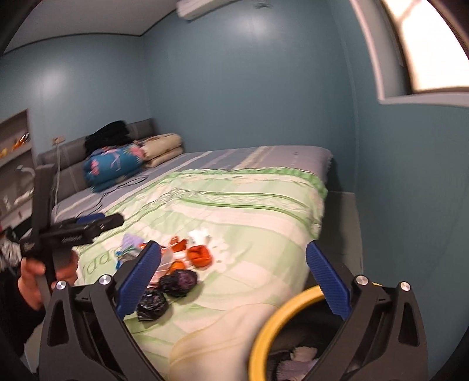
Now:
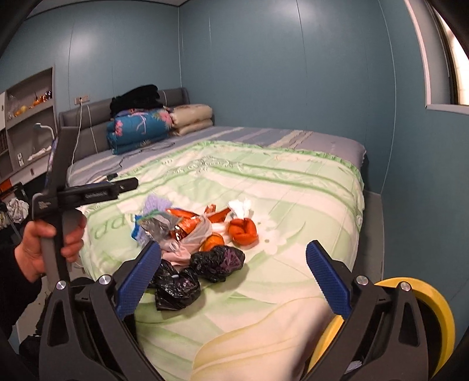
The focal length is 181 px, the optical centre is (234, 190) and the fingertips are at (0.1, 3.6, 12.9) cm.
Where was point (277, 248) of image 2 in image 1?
[226, 267]
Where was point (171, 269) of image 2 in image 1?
[146, 290]
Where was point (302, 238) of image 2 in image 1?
[248, 256]
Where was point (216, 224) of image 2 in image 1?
[178, 252]
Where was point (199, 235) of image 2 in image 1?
[166, 263]
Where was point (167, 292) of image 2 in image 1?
[143, 307]
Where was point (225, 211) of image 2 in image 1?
[184, 241]
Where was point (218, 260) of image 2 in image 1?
[175, 280]
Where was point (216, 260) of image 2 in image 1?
[174, 280]
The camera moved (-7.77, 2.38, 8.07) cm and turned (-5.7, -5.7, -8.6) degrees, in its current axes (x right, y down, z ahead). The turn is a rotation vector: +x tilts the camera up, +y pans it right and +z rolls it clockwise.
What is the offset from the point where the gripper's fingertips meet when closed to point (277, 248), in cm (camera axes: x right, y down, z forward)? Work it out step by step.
In image 1: (226, 267)
Lens distortion: too large to triangulate
Depth by eye ~ 30.8 cm
Right of the camera ~ 7.7 cm
Down from the camera ~ 10.5 cm
From the fingertips = (right, down, depth) - fingertips = (7.7, 10.5, 30.8) - (0.1, 3.6, 12.9) = (7.6, 6.9, 17.9) cm
Would closing now pinch that exact spot? no
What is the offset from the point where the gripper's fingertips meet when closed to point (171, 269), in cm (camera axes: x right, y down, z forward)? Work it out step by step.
In image 1: (146, 290)
Lens distortion: too large to triangulate
Depth by eye ~ 25.7 cm
Right of the camera ~ -10.0 cm
Down from the camera ~ 12.6 cm
From the fingertips = (right, down, depth) - fingertips = (-10.0, 12.6, 25.7) - (0.1, 3.6, 12.9) = (-10.1, 9.0, 12.8) cm
Would closing now pinch that exact spot? no
